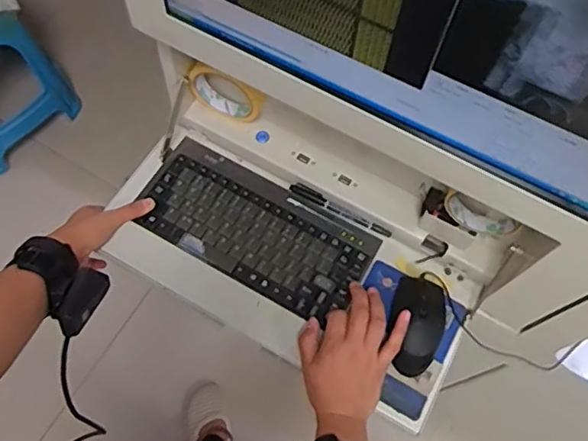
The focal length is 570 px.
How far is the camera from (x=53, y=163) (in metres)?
1.782

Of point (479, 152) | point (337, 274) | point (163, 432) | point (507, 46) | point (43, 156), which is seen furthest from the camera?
point (43, 156)

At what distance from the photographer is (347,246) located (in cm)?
71.5

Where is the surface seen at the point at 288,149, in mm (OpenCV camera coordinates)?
(-7, -91, 738)

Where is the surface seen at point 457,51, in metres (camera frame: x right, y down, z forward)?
(0.116, -0.120, 0.405)

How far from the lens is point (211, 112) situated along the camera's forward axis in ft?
2.463

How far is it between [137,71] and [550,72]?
1.738 metres

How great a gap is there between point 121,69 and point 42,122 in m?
0.351

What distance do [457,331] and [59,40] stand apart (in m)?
1.853

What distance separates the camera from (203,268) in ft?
2.266

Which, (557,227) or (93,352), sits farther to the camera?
(93,352)

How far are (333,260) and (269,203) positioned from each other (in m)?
0.109

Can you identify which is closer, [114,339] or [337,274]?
[337,274]

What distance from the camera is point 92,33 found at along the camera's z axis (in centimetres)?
199.1

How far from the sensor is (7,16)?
1.375 metres

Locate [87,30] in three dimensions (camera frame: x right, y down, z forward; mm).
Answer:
(-727, -671, 2007)

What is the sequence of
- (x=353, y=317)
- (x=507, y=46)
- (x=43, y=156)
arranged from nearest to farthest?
(x=507, y=46), (x=353, y=317), (x=43, y=156)

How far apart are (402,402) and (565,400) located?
914 mm

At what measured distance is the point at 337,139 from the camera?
0.724 meters

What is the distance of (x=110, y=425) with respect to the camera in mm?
1396

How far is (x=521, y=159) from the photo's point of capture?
1.489 feet

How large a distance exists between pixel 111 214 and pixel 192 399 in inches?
32.53

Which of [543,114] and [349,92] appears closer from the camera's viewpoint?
[543,114]
